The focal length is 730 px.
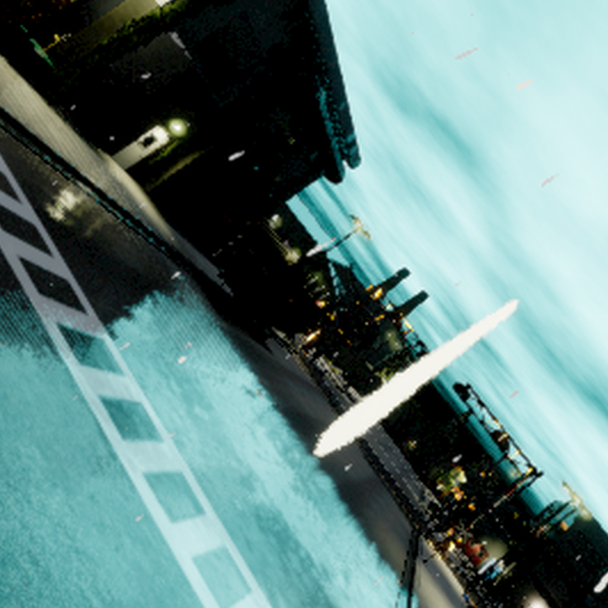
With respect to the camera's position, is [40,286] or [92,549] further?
[40,286]

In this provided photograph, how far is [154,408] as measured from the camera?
1422 cm

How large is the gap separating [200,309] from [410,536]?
2479 cm

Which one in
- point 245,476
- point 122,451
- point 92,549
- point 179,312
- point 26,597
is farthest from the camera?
point 179,312

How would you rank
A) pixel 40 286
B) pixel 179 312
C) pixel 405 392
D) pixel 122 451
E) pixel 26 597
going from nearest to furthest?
1. pixel 405 392
2. pixel 26 597
3. pixel 122 451
4. pixel 40 286
5. pixel 179 312

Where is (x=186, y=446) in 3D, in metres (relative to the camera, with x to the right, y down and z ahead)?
(-2.18, 2.56, 14.52)

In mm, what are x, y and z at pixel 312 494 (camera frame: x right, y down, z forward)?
(312, 5678, 23795)

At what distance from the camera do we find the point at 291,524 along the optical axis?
18.5 metres

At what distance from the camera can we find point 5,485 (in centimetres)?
781

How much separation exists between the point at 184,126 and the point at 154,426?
20707 mm

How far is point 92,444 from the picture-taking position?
34.3ft

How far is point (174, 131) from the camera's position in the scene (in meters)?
31.4

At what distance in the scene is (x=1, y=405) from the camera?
876 cm

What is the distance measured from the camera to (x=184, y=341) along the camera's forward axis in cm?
2091

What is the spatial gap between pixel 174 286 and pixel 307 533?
32.8 feet

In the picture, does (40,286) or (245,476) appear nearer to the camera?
(40,286)

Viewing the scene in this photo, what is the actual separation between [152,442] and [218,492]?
7.49 feet

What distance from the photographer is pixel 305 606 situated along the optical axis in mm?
14989

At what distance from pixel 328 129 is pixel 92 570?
30.2 m

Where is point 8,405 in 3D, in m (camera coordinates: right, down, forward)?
(-3.39, 1.09, 8.91)

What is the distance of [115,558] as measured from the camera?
9.01 meters

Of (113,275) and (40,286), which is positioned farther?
(113,275)

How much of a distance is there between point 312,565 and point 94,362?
7.87 metres
